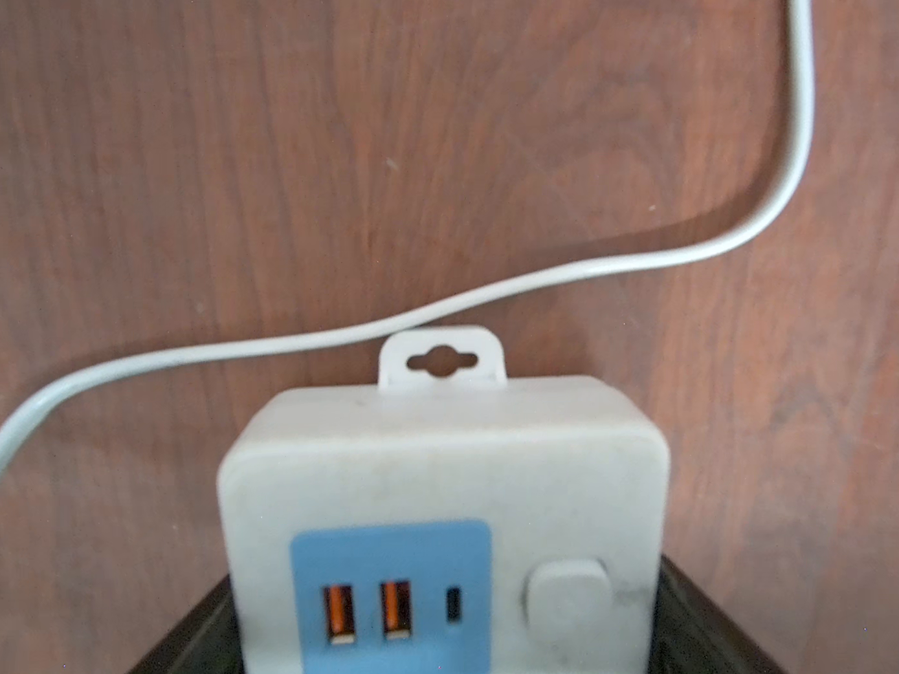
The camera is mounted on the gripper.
For the fingertips to meet the power strip at 444,515, what sideways, vertical and forward/back shift is required? In centimetres, please. -> In gripper coordinates, the offset from the fingertips to the power strip at 444,515 is 0.2 centimetres left, 3.1 centimetres up and 1.4 centimetres back.
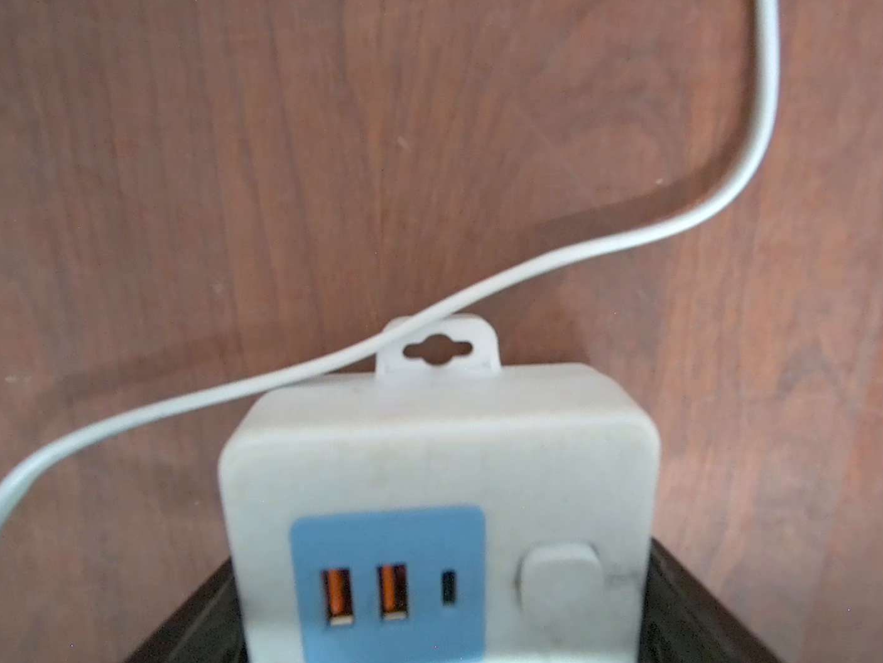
For the fingertips to meet the power strip at 436,501, what sideways, vertical and forward/back shift is required? In centimetres, please. -> In gripper coordinates, the offset from the fingertips to the power strip at 436,501 is 0.3 centimetres left, 3.3 centimetres up and 1.6 centimetres back.
